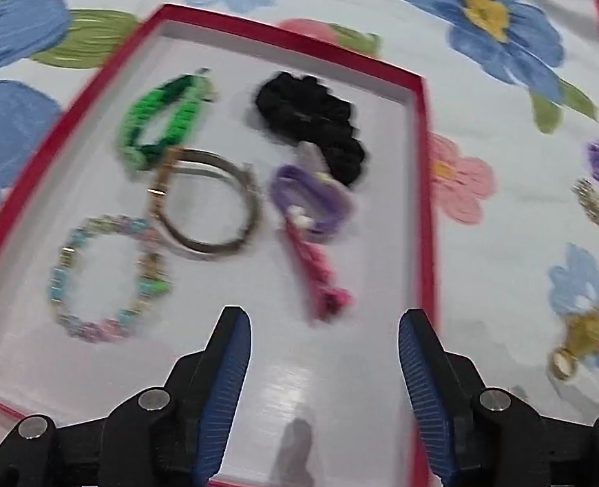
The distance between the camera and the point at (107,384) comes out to 17 centimetres.
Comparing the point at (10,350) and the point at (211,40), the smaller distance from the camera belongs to the point at (10,350).
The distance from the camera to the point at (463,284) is 25 centimetres.
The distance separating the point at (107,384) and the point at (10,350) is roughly 5 centimetres.
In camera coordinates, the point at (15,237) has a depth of 18 centimetres.
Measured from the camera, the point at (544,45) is 46 centimetres away.
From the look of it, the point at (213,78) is 28 centimetres from the camera.
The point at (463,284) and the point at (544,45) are 43 centimetres apart.
